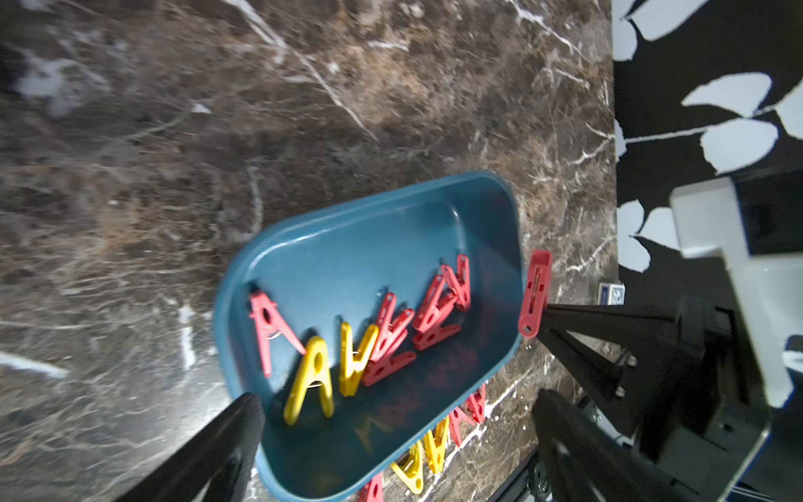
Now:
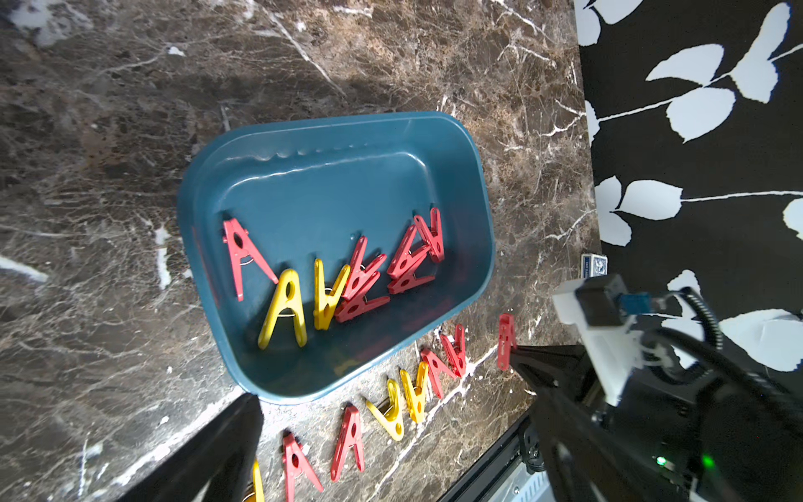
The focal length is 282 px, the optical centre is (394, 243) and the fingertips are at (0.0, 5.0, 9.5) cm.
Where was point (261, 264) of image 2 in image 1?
[288, 335]
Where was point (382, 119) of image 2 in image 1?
[422, 189]
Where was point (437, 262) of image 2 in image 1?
[463, 311]
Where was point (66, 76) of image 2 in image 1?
[82, 149]
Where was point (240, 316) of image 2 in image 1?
[266, 390]
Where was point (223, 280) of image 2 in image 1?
[250, 356]
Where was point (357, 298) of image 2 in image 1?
[384, 359]
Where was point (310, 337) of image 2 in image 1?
[337, 405]
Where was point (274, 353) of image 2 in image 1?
[301, 427]
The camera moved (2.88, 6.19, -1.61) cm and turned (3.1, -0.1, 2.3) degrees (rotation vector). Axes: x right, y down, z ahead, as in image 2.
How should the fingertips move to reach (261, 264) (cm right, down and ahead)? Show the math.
Same point in image 1: (288, 335)
Lens distortion: small
Without the rotation = (288, 335) rotated by (-3.1, 0.1, -2.3) degrees = (291, 356)
Disparity in y = 356 − 264 = 92 px
Pixels from centre = 356 − 243 = 113 px
Depth = (focal length × move down − pixels from centre × move ahead) ÷ disparity = (282 × 6.19 − 113 × (-1.61)) ÷ 92 = (1745.58 − (-181.93)) ÷ 92 = 1927.51 ÷ 92 = 21.0 cm
Right of the camera ≈ -9.9 cm
Down from the camera ≈ 1.4 cm
Offset = (right, down, depth) − fingertips = (-9.9, 1.4, 21.0) − (0.0, 5.0, 9.5) = (-9.9, -3.6, 11.5) cm
Would the fingertips close on that exact spot? no
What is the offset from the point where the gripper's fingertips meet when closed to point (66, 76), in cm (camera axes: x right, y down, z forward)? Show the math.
Same point in image 1: (82, 149)
Lens distortion: small
Without the rotation = (82, 149) rotated by (-3.1, 0.1, -2.3) degrees = (85, 178)
Disparity in y = 178 − 76 = 102 px
Pixels from centre = 178 − 243 = -65 px
Depth = (focal length × move down − pixels from centre × move ahead) ÷ disparity = (282 × 6.19 − (-65) × (-1.61)) ÷ 102 = (1745.58 − 104.65) ÷ 102 = 1640.93 ÷ 102 = 16.1 cm
Right of the camera ≈ -18.8 cm
Down from the camera ≈ -9.0 cm
Offset = (right, down, depth) − fingertips = (-18.8, -9.0, 16.1) − (0.0, 5.0, 9.5) = (-18.8, -14.0, 6.6) cm
Would the fingertips close on that exact spot? no
